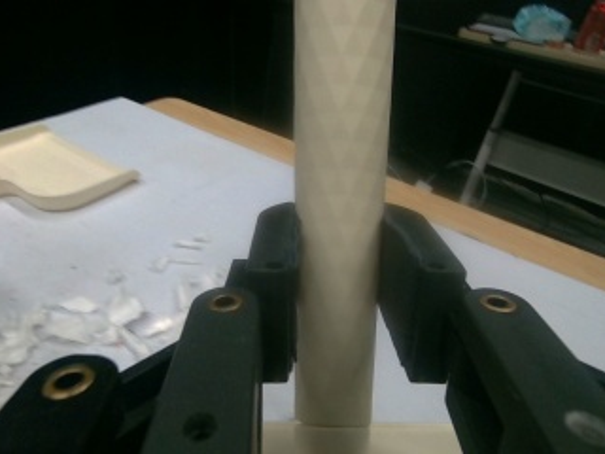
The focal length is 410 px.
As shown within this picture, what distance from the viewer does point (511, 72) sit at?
141.8cm

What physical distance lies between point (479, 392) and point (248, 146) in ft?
1.73

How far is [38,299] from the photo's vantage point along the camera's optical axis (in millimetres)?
306

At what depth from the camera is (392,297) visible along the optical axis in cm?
8.9

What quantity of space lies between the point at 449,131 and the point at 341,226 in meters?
1.72

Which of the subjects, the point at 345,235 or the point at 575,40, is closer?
the point at 345,235

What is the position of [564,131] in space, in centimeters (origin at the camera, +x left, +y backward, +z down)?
(-90.0, -139.9, -32.8)

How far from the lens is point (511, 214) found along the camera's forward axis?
5.427 ft

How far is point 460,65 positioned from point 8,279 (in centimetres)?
159.1

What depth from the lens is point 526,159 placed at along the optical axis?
1523 millimetres

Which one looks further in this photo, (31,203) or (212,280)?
(31,203)

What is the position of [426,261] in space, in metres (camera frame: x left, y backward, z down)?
(-0.023, -0.077, 0.007)

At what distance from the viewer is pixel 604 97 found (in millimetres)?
1283

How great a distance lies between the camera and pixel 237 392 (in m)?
0.05

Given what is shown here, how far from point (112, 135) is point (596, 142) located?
1487 millimetres

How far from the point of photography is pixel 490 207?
1666 millimetres

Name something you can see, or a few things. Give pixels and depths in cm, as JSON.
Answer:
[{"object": "shelf", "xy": [566, 52], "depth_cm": 99.7}]

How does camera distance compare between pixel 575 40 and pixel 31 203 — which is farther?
pixel 575 40
